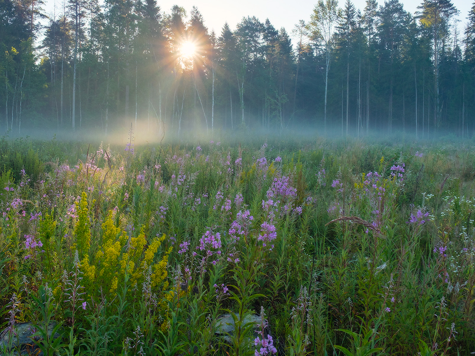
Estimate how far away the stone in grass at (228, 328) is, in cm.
189.2
